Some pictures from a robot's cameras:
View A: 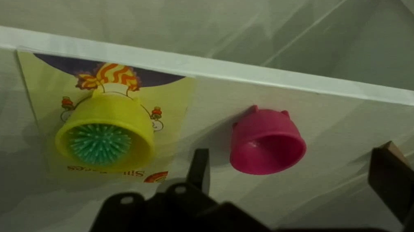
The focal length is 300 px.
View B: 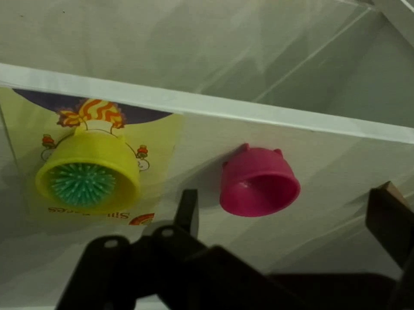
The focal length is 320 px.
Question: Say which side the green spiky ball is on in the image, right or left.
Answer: left

